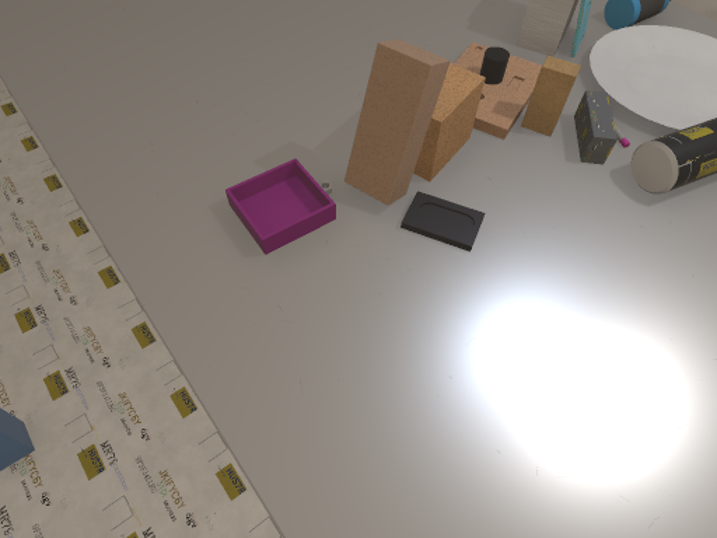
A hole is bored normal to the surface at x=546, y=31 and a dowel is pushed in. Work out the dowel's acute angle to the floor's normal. around 90 deg
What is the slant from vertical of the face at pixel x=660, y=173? around 0 deg
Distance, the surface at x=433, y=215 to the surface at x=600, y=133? around 24 centimetres
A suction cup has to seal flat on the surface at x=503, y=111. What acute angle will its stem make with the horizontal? around 90 deg
